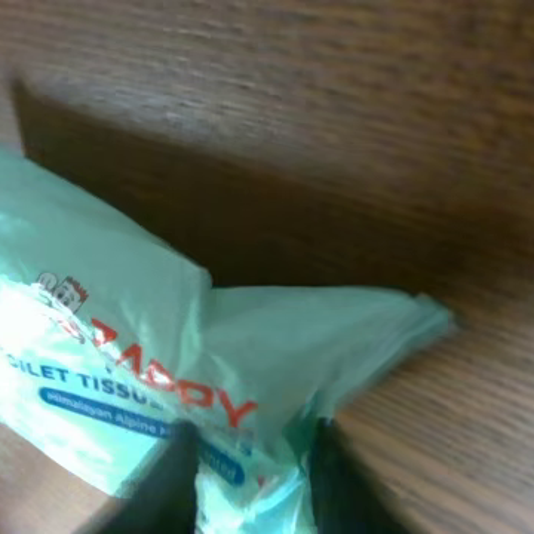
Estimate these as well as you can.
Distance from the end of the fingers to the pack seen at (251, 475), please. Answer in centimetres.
1.0 cm
